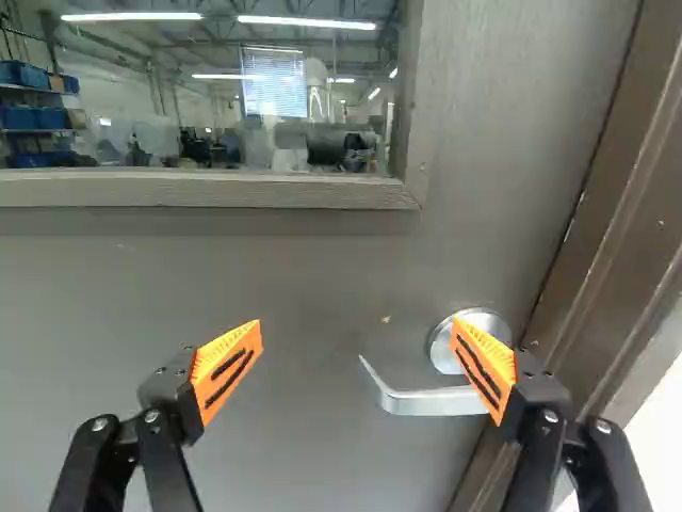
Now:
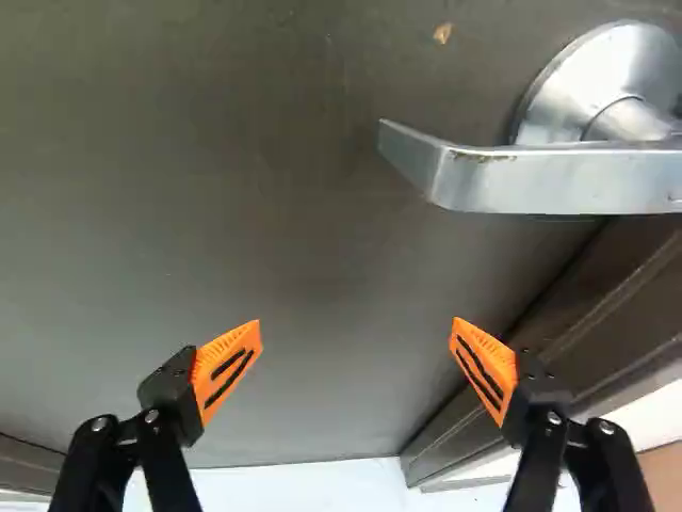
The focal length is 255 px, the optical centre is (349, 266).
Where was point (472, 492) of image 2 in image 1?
out of view
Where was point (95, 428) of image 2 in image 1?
on the gripper
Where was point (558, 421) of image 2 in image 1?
on the gripper
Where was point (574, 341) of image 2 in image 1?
[503, 465]
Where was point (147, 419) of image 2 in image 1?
on the gripper
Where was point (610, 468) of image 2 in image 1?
on the gripper
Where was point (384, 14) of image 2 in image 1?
[360, 304]
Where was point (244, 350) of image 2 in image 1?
on the gripper
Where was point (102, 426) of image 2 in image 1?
on the gripper
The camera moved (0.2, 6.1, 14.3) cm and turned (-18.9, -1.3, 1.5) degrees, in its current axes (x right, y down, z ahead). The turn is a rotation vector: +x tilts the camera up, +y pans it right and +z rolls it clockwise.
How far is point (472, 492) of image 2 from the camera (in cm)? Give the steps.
In image 1: out of view, so can't triangulate
Depth ≈ 79.5 cm
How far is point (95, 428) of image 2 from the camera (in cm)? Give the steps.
In image 1: it moves with the camera, so can't triangulate
Depth ≈ 9.7 cm
